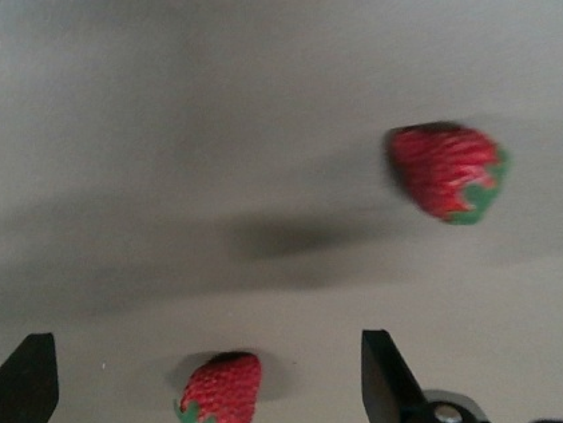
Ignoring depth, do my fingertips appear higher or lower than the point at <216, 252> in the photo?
lower
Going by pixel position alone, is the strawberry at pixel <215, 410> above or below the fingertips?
below
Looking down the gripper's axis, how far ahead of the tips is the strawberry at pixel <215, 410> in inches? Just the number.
1.5
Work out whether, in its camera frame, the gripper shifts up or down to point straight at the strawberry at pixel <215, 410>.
down
